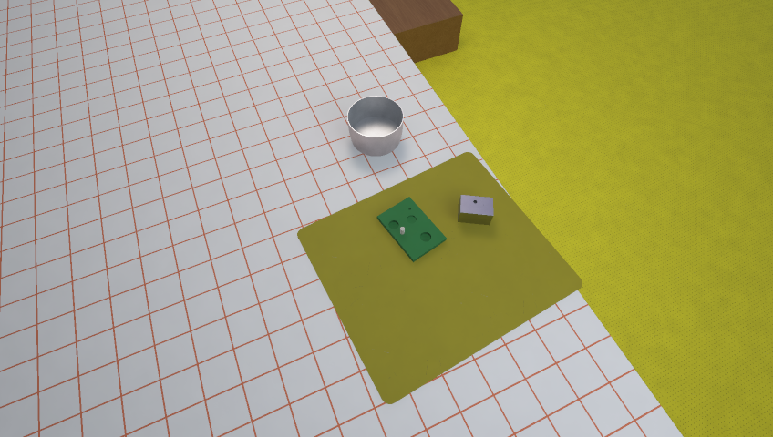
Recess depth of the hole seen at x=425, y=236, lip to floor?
0.7 cm.

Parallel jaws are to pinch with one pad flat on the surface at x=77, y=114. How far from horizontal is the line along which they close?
90 degrees.

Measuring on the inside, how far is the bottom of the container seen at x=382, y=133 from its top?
5.7 cm.

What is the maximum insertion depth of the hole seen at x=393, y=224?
0.6 cm.

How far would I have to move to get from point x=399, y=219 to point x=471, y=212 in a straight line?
13.8 cm.

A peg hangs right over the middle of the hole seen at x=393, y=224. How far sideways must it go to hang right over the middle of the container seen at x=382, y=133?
23.5 cm.

